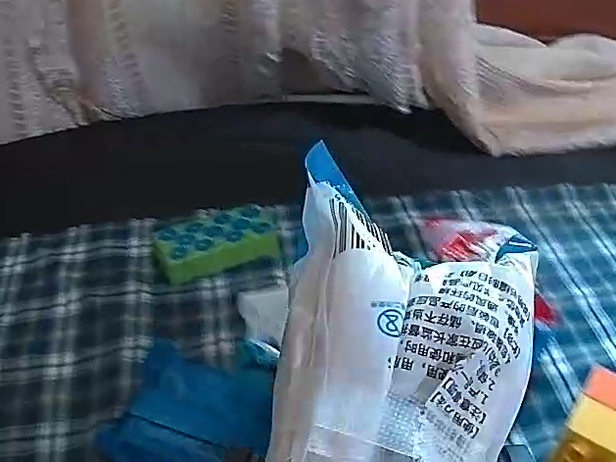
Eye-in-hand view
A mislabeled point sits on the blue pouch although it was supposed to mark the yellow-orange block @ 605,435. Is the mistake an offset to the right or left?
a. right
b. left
b
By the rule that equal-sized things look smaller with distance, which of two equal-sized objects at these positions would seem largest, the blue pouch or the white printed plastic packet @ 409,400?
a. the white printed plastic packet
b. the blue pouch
a
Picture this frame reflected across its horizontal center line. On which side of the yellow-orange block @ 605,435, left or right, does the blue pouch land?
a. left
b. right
a
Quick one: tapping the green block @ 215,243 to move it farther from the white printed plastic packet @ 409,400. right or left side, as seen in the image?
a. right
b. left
a
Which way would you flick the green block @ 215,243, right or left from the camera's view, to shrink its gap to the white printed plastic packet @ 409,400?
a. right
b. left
a
